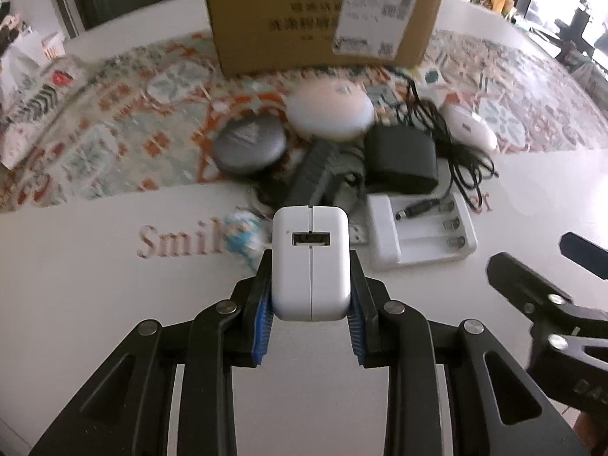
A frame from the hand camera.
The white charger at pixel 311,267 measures 27 millimeters across.
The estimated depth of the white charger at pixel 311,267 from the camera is 89 millimeters.
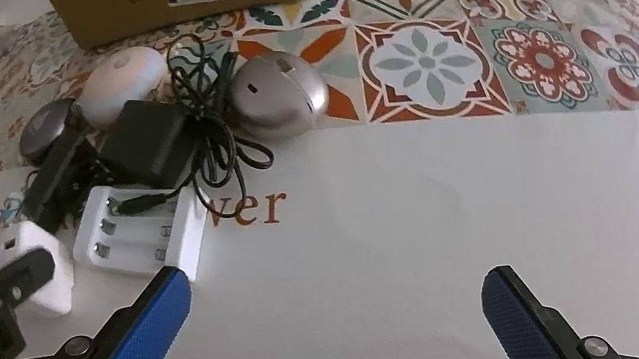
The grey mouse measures 49 millimeters across.
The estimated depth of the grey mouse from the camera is 185 millimeters.
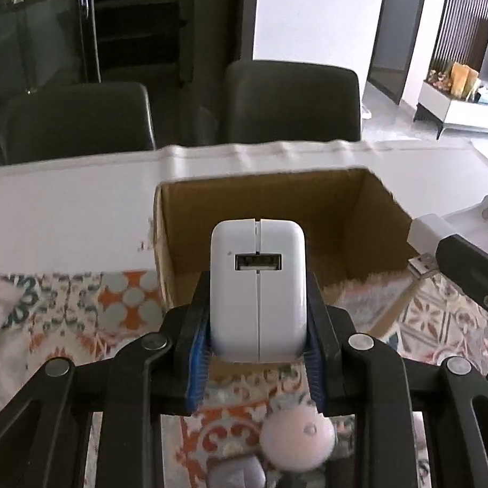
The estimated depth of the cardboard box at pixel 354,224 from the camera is 391 millimeters.
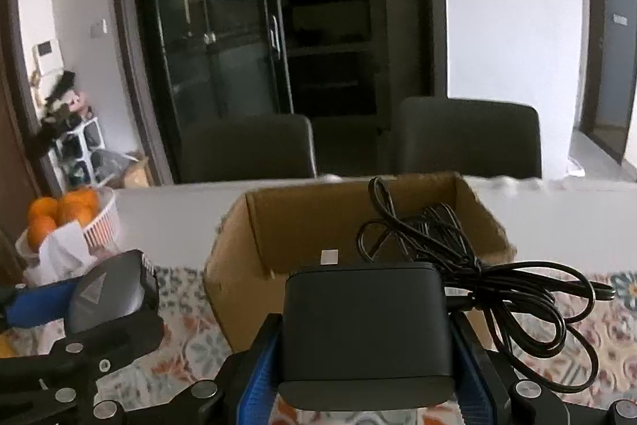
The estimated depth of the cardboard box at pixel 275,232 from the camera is 380 millimeters.
